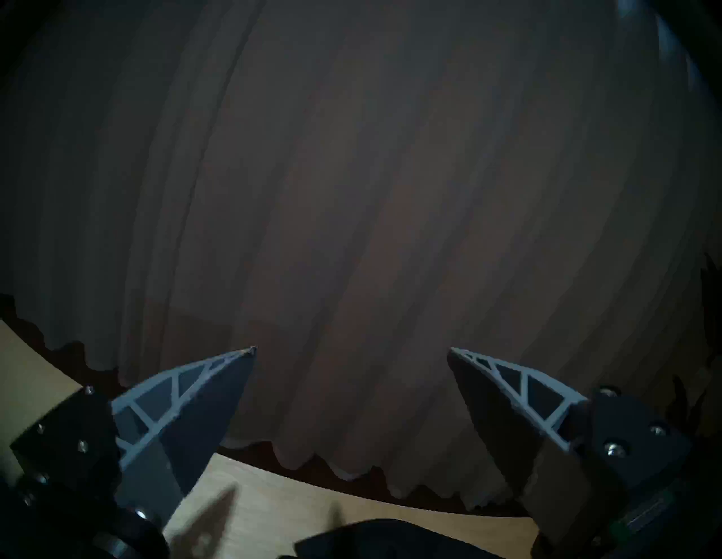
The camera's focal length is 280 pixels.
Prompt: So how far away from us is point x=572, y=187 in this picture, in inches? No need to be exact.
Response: ~25 in

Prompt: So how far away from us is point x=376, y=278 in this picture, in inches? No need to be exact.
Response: ~29 in

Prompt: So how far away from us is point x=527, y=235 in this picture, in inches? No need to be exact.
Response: ~26 in

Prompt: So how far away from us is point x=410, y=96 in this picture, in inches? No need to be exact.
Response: ~23 in

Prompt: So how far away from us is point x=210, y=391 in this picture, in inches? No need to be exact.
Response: ~3 in

